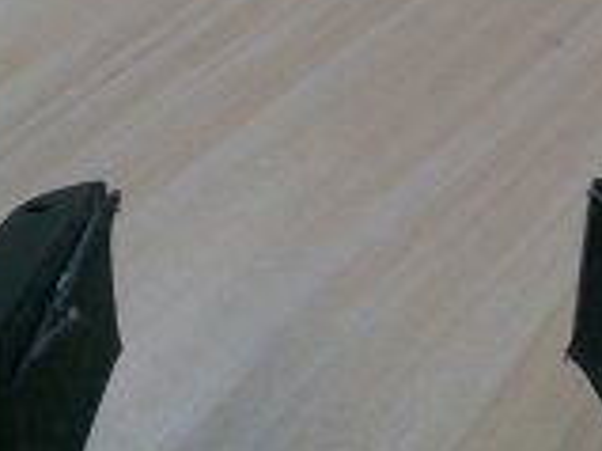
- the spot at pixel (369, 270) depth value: 18.1cm
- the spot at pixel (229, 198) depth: 18.5cm
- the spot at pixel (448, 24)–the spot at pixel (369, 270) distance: 8.9cm
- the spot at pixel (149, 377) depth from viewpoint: 15.8cm
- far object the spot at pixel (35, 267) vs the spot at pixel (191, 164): the spot at pixel (191, 164)
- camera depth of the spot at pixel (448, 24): 23.3cm
